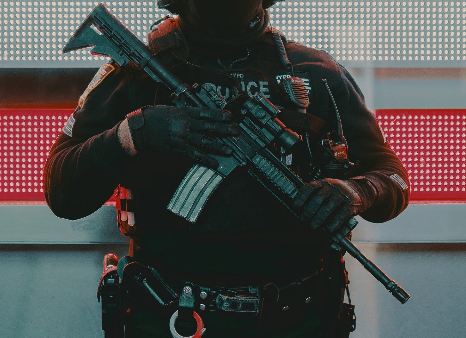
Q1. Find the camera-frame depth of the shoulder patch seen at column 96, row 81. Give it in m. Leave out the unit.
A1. 1.072

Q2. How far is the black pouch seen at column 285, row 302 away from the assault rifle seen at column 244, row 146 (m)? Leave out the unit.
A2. 0.306

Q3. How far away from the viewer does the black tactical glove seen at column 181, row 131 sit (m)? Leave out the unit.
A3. 0.968

